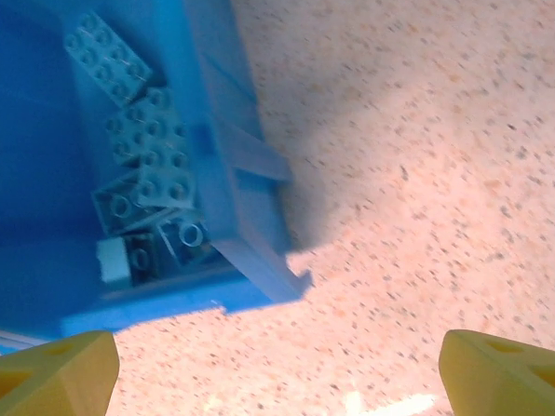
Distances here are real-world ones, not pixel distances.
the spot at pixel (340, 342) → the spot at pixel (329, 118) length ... 13 cm
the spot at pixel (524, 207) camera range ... 19 cm
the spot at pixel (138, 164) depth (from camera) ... 24 cm
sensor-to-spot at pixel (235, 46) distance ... 21 cm
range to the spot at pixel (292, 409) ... 22 cm
